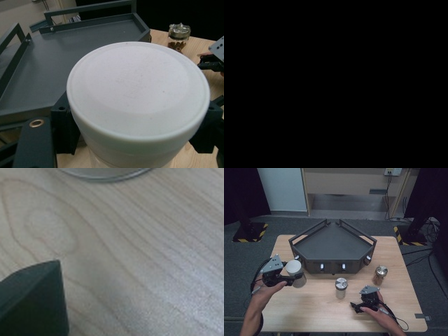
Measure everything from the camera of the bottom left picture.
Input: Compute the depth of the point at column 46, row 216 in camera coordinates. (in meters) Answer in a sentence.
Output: The point at column 46, row 216 sits 0.121 meters from the camera.
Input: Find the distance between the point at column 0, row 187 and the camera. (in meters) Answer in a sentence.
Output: The distance from the camera to the point at column 0, row 187 is 0.131 meters.
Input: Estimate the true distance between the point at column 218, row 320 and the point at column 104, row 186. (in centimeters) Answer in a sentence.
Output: Going straight from the point at column 218, row 320 to the point at column 104, row 186 covers 6.4 centimeters.
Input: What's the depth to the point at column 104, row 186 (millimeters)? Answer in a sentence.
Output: The z-distance from the camera to the point at column 104, row 186 is 121 millimeters.
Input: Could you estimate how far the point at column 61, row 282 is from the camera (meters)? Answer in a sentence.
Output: Looking through the camera, the point at column 61, row 282 is about 0.086 meters away.
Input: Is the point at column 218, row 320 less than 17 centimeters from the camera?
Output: Yes
